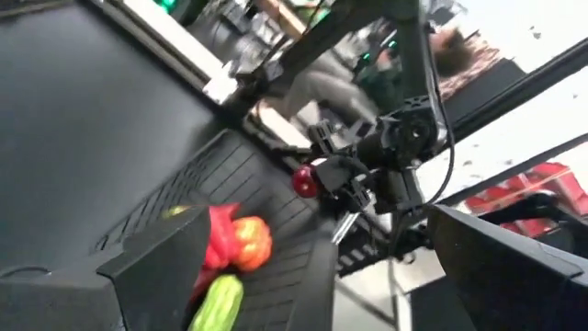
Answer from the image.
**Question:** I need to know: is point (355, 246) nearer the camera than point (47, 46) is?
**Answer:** No.

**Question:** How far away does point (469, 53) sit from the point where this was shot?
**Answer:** Around 1.59 meters.

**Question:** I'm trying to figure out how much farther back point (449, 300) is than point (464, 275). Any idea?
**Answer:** Around 1.94 meters.

